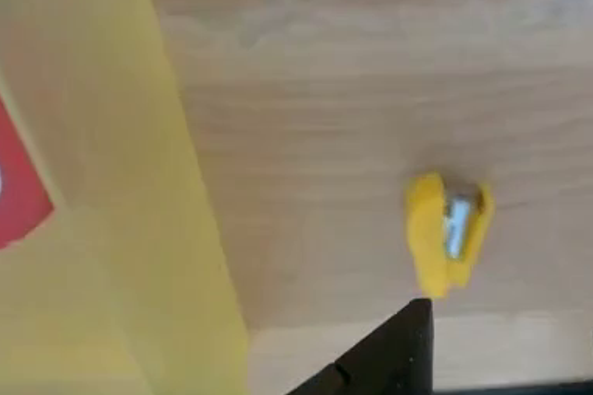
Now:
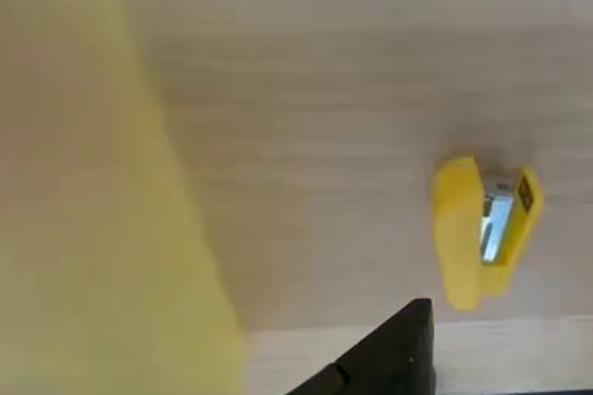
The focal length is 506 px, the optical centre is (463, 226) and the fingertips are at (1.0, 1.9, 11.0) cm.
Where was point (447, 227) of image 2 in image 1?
[418, 226]
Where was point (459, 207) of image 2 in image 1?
[427, 209]
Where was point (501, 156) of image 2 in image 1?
[461, 171]
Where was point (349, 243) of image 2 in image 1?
[339, 247]
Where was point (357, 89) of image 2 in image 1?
[346, 120]
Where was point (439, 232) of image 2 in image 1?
[412, 234]
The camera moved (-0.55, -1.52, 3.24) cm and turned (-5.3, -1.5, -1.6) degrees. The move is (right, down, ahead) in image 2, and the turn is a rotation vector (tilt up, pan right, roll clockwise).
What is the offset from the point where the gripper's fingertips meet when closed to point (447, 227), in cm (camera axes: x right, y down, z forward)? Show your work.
In image 1: (418, 226)
Lens distortion: small
Without the rotation = (418, 226) rotated by (5.3, 1.5, 1.6) degrees = (432, 178)
Parallax in y = 178 - 227 = -49 px
Pixels from centre = 178 - 226 = -48 px
Depth = (focal length * move down - pixels from centre * move ahead) / parallax = (506 * (-1.52) - (-48) * 3.24) / (-49) = (-769.12 - (-155.52)) / (-49) = -613.6 / (-49) = 12.5 cm
Right of the camera = (x - centre x) * depth / focal length = (447 - 463) * 12.5 / 506 = -0.4 cm
Down from the camera = (y - centre y) * depth / focal length = (227 - 226) * 12.5 / 506 = 0.0 cm
Offset = (right, down, depth) - fingertips = (-0.4, 0.0, 12.5) - (1.0, 1.9, 11.0) = (-1.4, -1.9, 1.5) cm
Between the fingers? no
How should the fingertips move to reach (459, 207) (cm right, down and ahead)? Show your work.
In image 1: (427, 209)
Lens distortion: small
Without the rotation = (427, 209) rotated by (5.3, 1.5, 1.6) degrees = (441, 161)
Parallax in y = 161 - 207 = -46 px
Pixels from centre = 161 - 226 = -65 px
Depth = (focal length * move down - pixels from centre * move ahead) / parallax = (506 * (-1.52) - (-65) * 3.24) / (-46) = (-769.12 - (-210.6)) / (-46) = -558.52 / (-46) = 12.1 cm
Right of the camera = (x - centre x) * depth / focal length = (459 - 463) * 12.1 / 506 = -0.1 cm
Down from the camera = (y - centre y) * depth / focal length = (207 - 226) * 12.1 / 506 = -0.5 cm
Offset = (right, down, depth) - fingertips = (-0.1, -0.5, 12.1) - (1.0, 1.9, 11.0) = (-1.1, -2.4, 1.1) cm
Between the fingers? no
